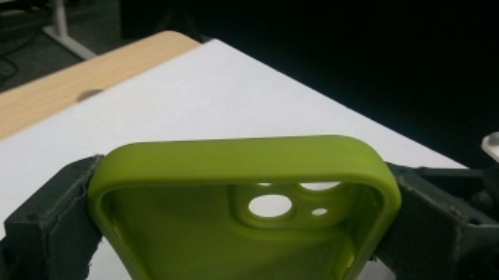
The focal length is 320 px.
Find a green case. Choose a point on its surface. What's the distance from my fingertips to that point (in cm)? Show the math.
Where the fingertips would meet: at (230, 175), depth ≈ 11.4 cm
Green case: at (234, 269), depth ≈ 10.5 cm
Forward = object depth - fingertip depth = 10.5 - 11.4 = -0.9 cm
Right of the fingertips ≈ 0.1 cm
Down from the fingertips ≈ 3.0 cm
Distance = √(forward² + right² + down²) = √((-0.9)² + 0.1² + 3.0²) = 3.1 cm
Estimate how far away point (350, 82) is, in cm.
73.5
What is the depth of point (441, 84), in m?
0.609
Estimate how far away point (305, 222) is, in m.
0.091
